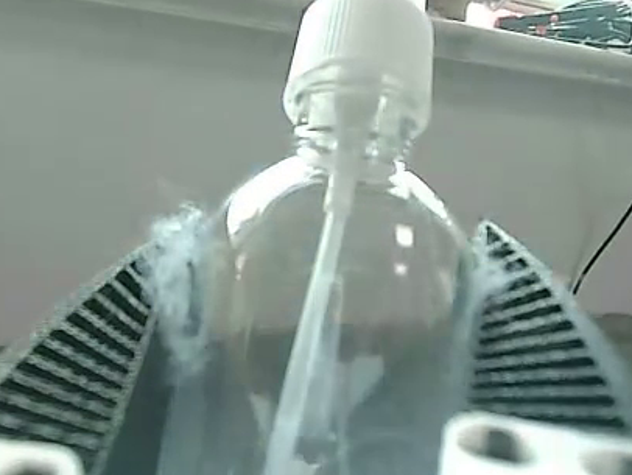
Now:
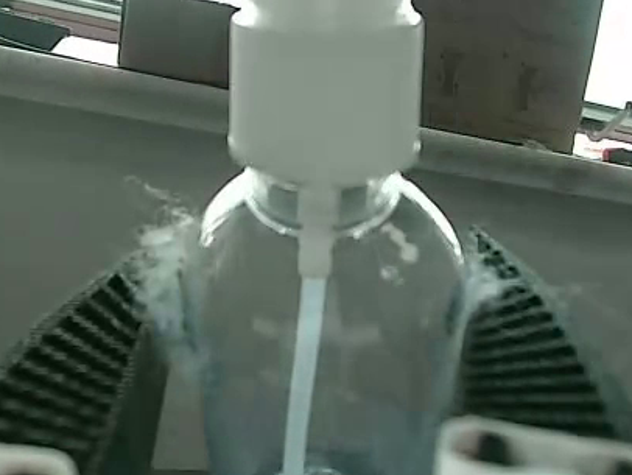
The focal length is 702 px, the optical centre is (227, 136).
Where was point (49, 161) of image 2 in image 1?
out of view
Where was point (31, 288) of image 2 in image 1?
out of view
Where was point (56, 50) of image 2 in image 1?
out of view
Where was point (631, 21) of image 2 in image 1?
out of view
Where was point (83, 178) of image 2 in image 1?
out of view
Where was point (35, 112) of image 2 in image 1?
out of view
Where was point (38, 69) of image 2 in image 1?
out of view
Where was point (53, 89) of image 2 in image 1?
out of view
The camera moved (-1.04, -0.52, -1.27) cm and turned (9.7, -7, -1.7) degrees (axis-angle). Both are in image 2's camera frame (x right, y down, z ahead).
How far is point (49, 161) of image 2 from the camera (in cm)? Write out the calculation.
In image 1: out of view, so can't triangulate
Depth ~ 45.0 cm
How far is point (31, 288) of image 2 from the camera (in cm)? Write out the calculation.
In image 1: out of view, so can't triangulate
Depth ~ 45.4 cm
